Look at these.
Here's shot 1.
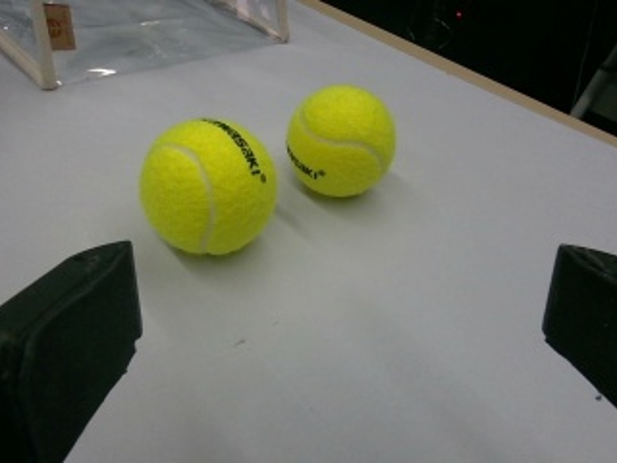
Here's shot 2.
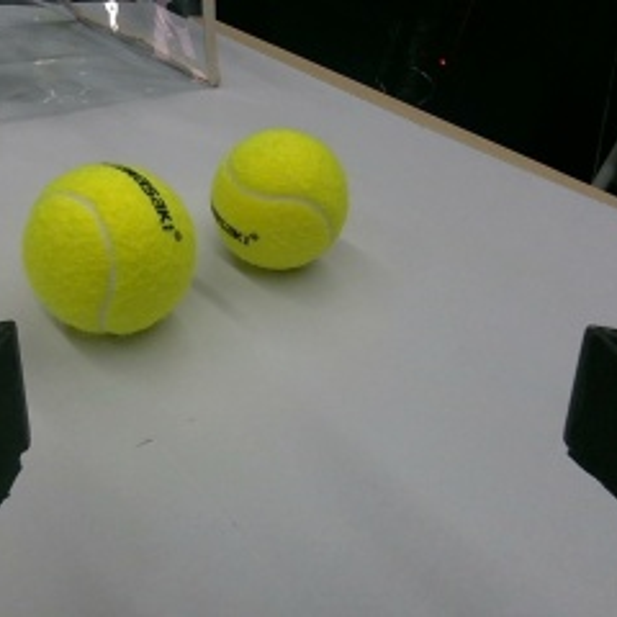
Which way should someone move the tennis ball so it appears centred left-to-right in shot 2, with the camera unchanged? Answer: Right
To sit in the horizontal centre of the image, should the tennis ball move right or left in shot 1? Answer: Right
